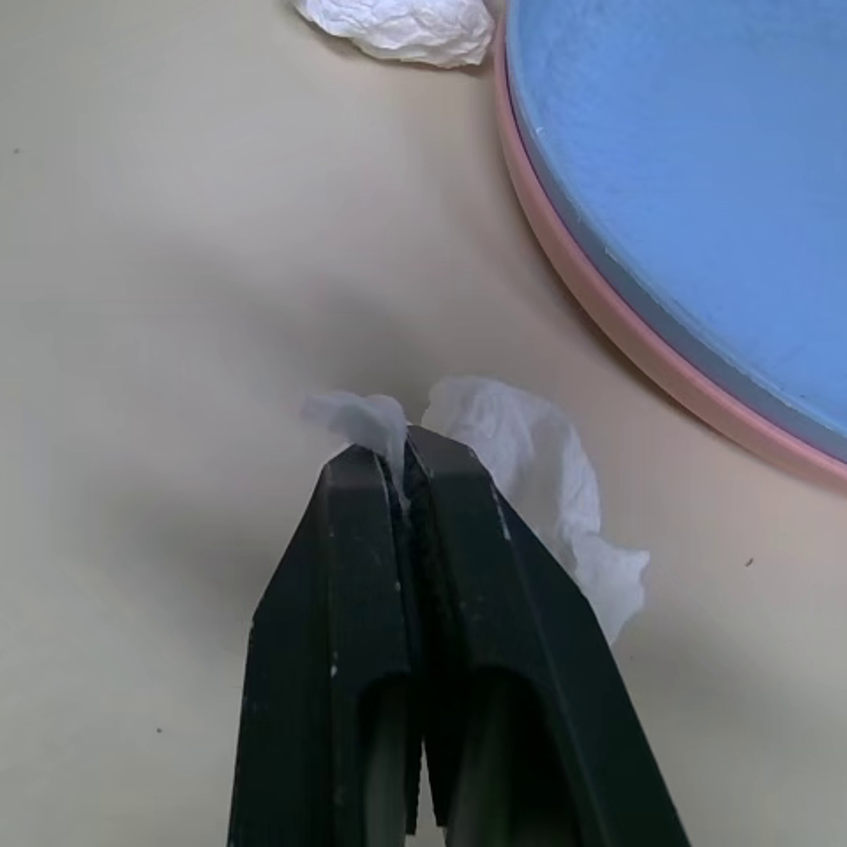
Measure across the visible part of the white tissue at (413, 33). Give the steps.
Real span: about 4.1 cm
Opposite edges: (327, 33), (493, 33)
Span in pixels = 493 - 327 = 166 px
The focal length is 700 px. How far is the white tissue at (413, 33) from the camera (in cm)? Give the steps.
Depth = focal length * real span / span in pixels = 700 * 4.1 / 166 = 17.3 cm
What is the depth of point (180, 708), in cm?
12.0
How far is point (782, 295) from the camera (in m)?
0.15
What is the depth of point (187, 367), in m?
0.15
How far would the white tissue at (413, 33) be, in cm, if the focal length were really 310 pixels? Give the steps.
Depth = focal length * real span / span in pixels = 310 * 4.1 / 166 = 7.7 cm
